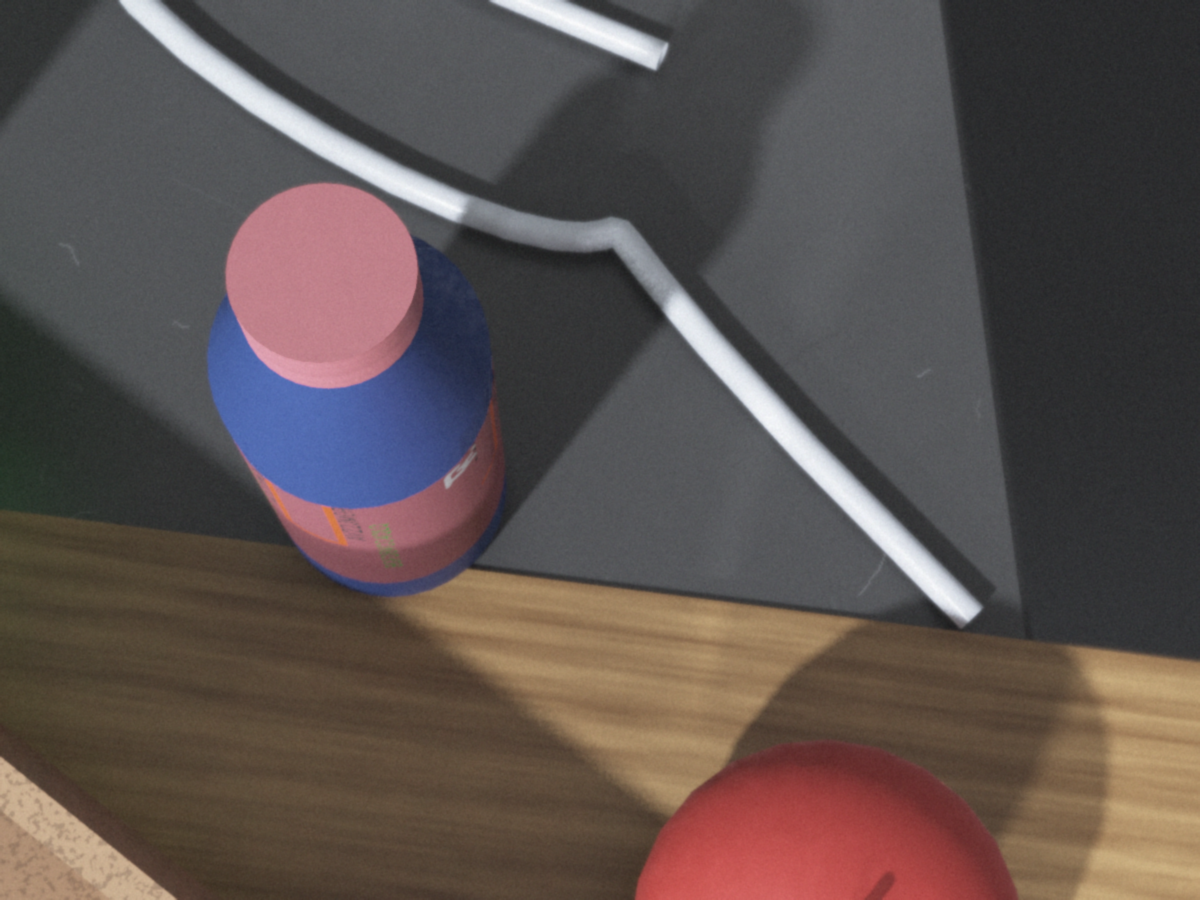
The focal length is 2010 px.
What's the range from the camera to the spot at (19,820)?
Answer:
About 347 mm
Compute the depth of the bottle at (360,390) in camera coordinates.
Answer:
About 328 mm
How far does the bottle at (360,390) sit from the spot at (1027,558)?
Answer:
About 827 mm
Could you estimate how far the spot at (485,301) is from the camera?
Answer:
About 456 mm
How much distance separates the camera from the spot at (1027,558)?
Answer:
About 1104 mm
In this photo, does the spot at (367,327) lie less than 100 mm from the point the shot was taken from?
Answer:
No
